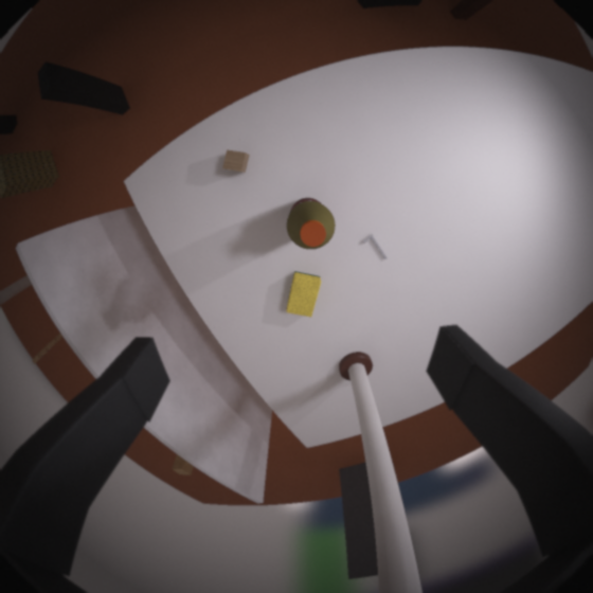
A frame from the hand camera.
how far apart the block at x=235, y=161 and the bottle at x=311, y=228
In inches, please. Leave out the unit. 9.0
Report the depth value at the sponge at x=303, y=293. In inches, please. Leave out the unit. 19.5
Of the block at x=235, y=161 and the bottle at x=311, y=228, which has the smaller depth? bottle
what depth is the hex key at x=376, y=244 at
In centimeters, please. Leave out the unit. 47.0
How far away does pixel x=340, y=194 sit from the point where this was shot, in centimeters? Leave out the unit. 43.5
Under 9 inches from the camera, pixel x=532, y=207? No.
